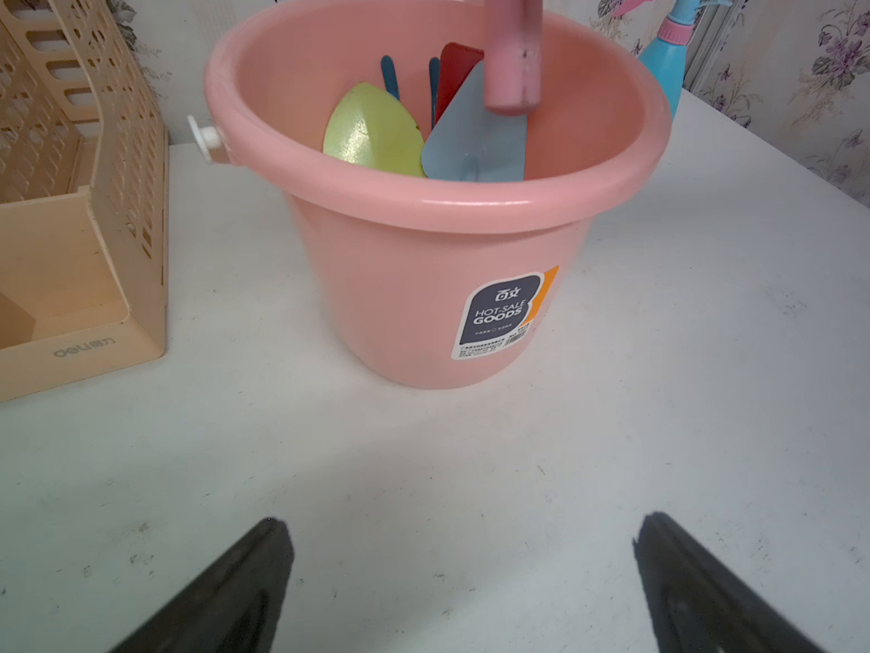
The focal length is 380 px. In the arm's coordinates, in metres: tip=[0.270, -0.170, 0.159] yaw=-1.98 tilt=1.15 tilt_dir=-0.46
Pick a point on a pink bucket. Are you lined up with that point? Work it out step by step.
Pink bucket: pixel (441, 261)
Going straight down, the gripper lands at: (439, 594)
Error right in the picture ≈ -0.009 m
Error up in the picture ≈ 0.097 m
Picture right, in the arm's axes = (cos(yaw), sin(yaw)) = (cos(-1.98), sin(-1.98)) = (-0.398, -0.917)
Picture up, in the arm's axes = (-sin(yaw), cos(yaw)) = (0.917, -0.398)
Move = error right · picture right + error up · picture up = -0.009 · (-0.398, -0.917) + 0.097 · (0.917, -0.398) = (0.093, -0.030) m
New position = tip + move = (0.270, -0.170) + (0.093, -0.030) = (0.363, -0.200) m
Length of the move = √(0.093² + (-0.030)²) = 0.098 m
Lined up (within 0.02 m)? 0.098 ≥ 0.02, so no
